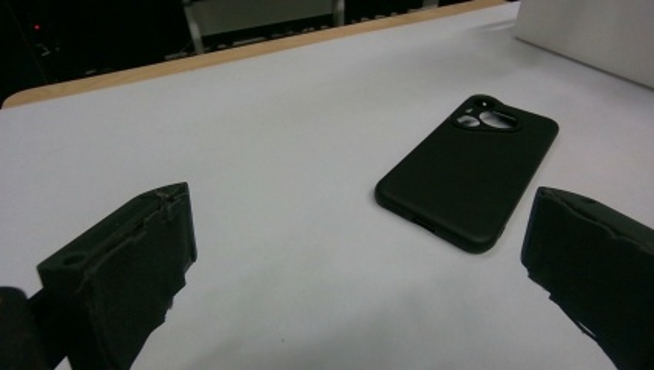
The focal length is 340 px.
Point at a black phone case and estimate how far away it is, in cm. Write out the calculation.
Position in the image: (452, 188)
Edge pixels: (424, 139), (522, 194)
Size in pixels = √((522 − 424)² + (194 − 139)²) = 112 px
Actual size ≈ 7.5 cm
Distance = focal length × actual size / size in pixels = 340 × 7.5 / 112 = 22.8 cm
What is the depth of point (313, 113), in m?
0.298
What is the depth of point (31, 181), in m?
0.231
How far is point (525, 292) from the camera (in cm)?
16.7
